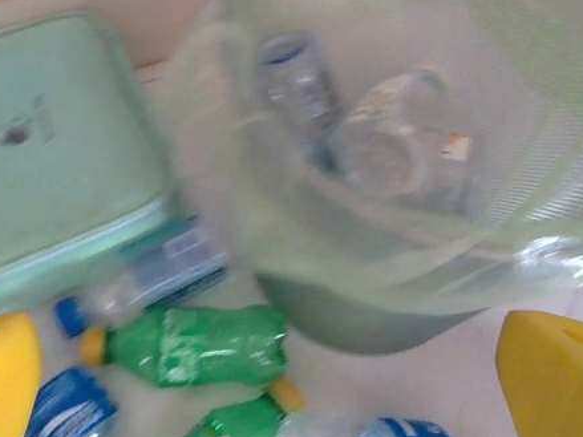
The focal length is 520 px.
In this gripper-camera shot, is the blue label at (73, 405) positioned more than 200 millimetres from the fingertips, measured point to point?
Yes

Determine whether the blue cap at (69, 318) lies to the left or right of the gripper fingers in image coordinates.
Left

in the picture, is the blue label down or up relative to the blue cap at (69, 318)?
Down

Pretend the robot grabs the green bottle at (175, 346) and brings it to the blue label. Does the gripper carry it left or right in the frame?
Left

